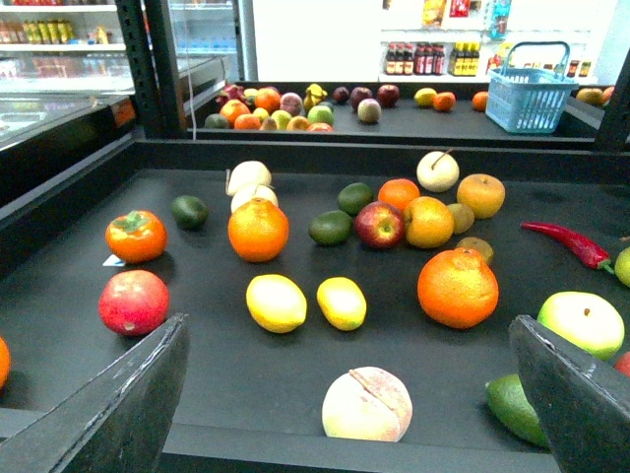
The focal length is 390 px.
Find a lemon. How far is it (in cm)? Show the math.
Pixel: (277, 303)
Opposite edges: (247, 303), (306, 303)
Span in pixels = 306 − 247 = 59 px
True span ≈ 7.7 cm
Depth = focal length × true span / span in pixels = 390 × 7.7 / 59 = 50.9 cm
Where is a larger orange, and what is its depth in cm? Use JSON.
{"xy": [397, 192], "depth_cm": 74.8}
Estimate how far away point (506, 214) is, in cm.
80.3
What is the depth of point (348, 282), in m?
0.545
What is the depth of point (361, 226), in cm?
68.2
